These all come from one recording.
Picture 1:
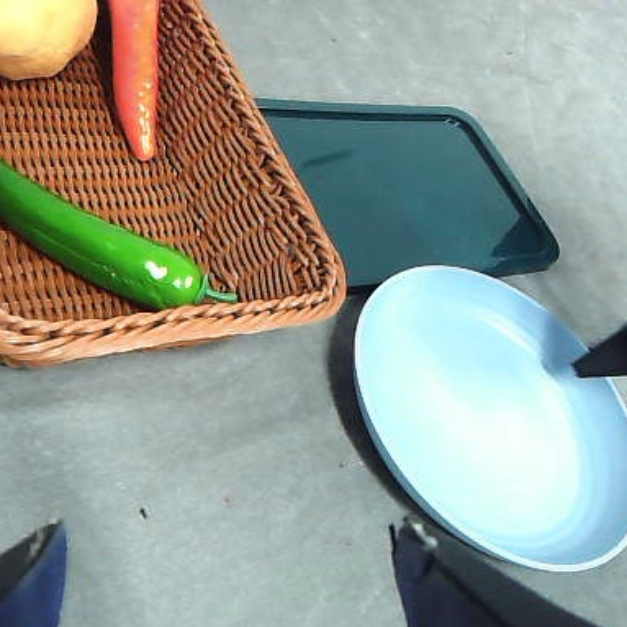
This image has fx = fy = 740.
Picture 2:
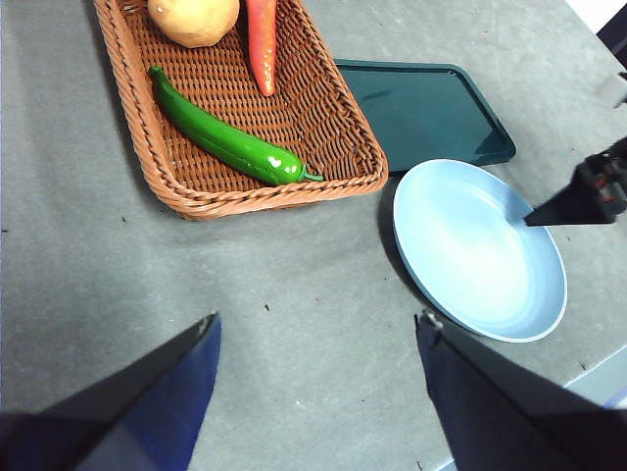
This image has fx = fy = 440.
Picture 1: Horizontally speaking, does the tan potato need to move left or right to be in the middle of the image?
Right.
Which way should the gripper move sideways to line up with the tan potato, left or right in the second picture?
Left.
